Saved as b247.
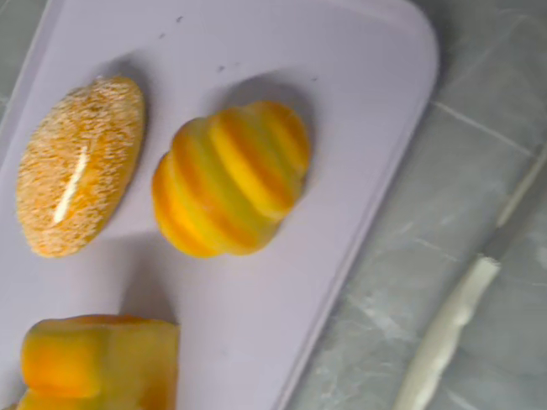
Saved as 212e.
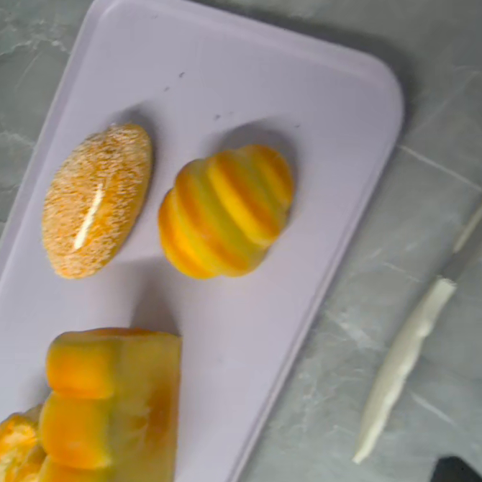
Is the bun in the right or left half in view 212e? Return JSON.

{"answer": "left"}

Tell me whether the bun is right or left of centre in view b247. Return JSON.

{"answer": "left"}

